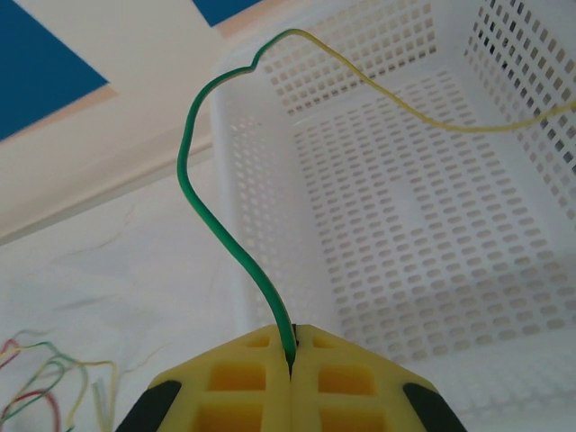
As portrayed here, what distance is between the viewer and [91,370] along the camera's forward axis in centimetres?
39.2

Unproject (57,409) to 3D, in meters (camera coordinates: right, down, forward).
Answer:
(-0.255, 0.216, 0.389)

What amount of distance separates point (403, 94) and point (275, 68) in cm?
13.3

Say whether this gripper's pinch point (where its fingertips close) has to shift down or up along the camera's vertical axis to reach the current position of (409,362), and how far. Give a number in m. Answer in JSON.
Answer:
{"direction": "down", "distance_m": 0.079}

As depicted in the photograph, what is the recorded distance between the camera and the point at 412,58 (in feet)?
1.169

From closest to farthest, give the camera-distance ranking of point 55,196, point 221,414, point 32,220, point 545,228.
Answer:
point 221,414 < point 545,228 < point 55,196 < point 32,220

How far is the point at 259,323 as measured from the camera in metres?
0.233

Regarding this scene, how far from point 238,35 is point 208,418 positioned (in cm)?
35.3

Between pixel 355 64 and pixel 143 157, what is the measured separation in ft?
0.976

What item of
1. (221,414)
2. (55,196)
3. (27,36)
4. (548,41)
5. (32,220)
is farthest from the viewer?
(32,220)

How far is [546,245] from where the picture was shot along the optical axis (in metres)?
0.263

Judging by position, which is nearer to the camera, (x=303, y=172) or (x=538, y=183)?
(x=538, y=183)

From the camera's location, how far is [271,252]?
28.1cm

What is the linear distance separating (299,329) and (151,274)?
36.3 centimetres

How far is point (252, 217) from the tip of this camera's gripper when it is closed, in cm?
19.1

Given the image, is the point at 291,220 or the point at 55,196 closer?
the point at 291,220

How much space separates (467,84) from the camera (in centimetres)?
33.5

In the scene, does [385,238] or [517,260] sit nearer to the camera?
[517,260]

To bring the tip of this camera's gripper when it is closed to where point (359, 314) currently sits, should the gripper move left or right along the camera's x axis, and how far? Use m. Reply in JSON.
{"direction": "right", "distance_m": 0.061}

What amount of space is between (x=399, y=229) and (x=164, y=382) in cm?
27.7

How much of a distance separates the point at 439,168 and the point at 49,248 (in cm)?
51.9

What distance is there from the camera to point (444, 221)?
0.983 feet

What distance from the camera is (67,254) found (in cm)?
48.3

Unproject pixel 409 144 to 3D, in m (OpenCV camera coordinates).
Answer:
(0.118, -0.069, 0.338)

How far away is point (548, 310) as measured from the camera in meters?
0.249

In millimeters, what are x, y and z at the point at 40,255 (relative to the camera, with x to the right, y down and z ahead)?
(-355, 57, 506)

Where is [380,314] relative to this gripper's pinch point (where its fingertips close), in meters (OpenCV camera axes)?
(0.076, 0.048, 0.198)
